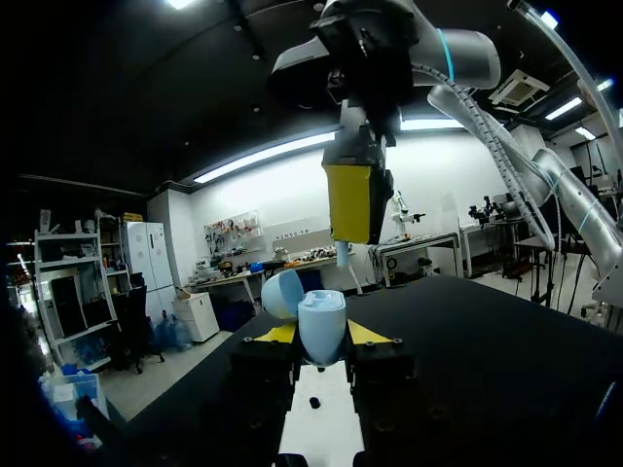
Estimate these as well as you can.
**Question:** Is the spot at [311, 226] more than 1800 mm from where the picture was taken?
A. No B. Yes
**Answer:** B.

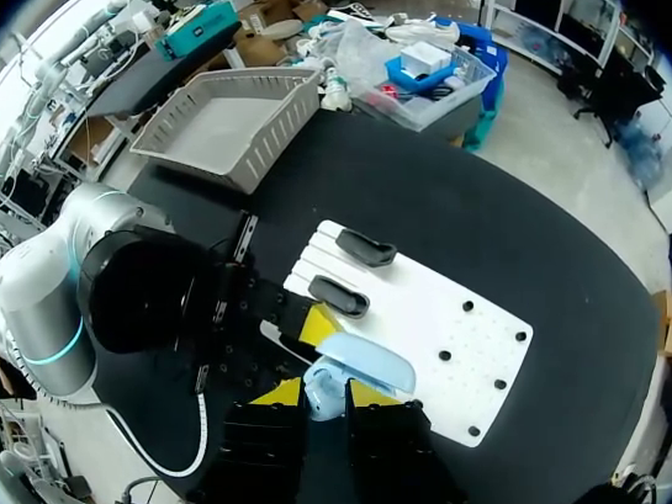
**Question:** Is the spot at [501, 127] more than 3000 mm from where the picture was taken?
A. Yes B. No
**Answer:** B.

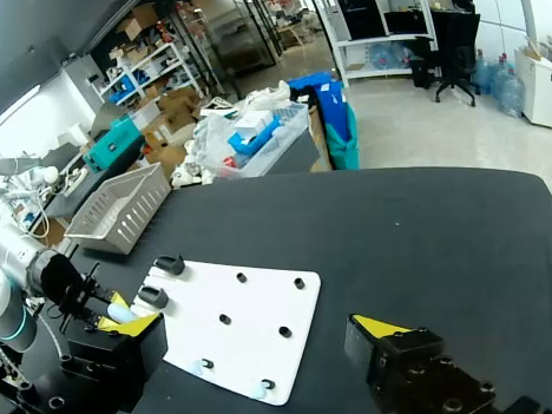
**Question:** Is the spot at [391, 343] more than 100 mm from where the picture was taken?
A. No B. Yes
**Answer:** A.

